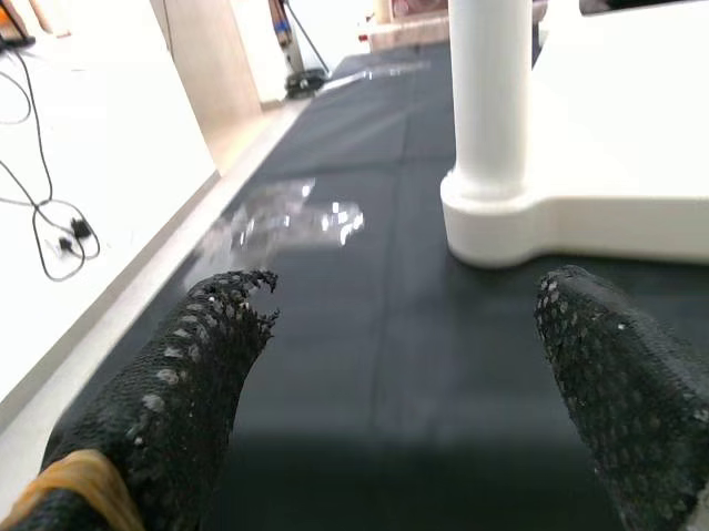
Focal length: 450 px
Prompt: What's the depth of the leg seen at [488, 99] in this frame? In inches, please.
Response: 9.7

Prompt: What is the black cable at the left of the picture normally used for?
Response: It is normally used to carry electrical power or signals between devices.

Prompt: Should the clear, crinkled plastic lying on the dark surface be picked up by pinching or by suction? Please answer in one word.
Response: Pinching

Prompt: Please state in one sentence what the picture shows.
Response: Two black, textured gripper fingers extend over a dark covered surface on which there are a crinkled piece of clear plastic and a white object with a cylindrical post, with a cable on a white surface to the left.

